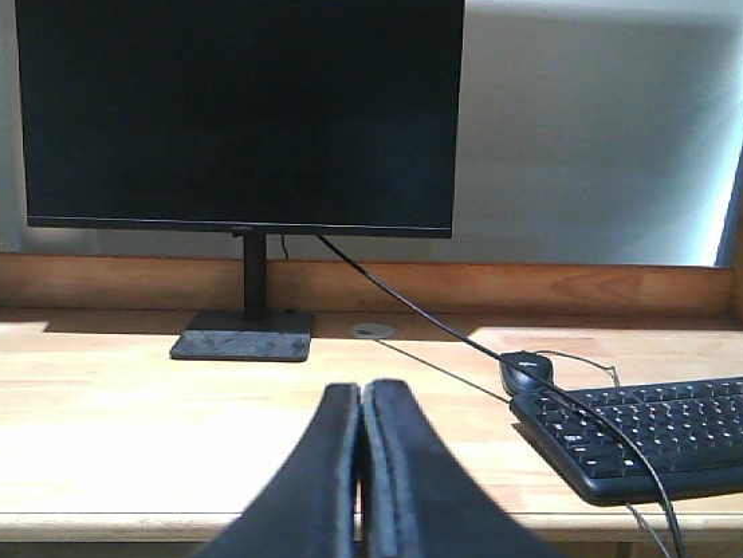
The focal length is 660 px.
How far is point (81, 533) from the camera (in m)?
0.54
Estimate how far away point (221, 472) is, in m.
0.60
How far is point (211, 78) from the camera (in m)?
0.81
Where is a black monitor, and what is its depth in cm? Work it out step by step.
Location: (238, 98)
Edge pixels: (22, 157), (453, 172)
Size in pixels = √((453 − 22)² + (172 − 157)²) = 431 px
Physical size ≈ 52.8 cm
Depth = focal length × physical size ÷ size in pixels = 660 × 52.8 ÷ 431 = 80.9 cm
